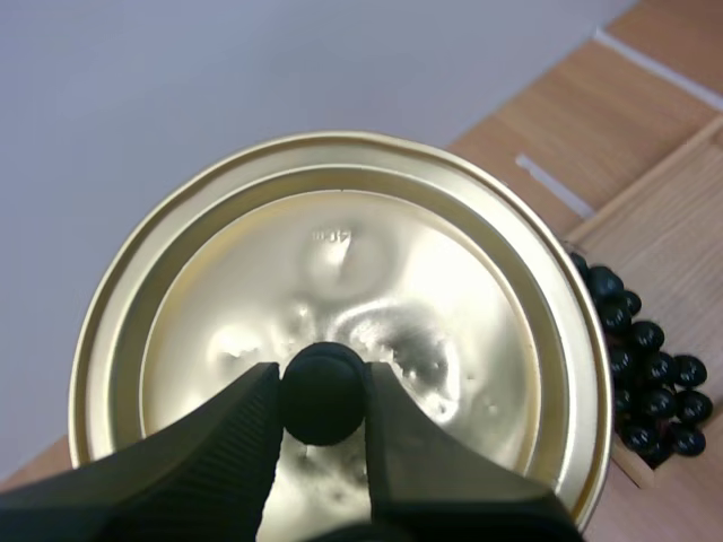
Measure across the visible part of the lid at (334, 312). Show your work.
Physical size ≈ 16.8 cm
Opposite edges: (101, 284), (604, 346)
Size in the image = √((604 − 101)² + (346 − 284)²) = 507 px
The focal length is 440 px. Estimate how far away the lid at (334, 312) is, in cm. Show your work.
Depth = focal length × physical size ÷ size in the image = 440 × 16.8 ÷ 507 = 14.6 cm
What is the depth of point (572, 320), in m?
0.138
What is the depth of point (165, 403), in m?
0.155
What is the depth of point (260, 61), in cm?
25.1
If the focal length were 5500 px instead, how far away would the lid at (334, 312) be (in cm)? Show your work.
Depth = focal length × physical size ÷ size in the image = 5500 × 16.8 ÷ 507 = 182.2 cm
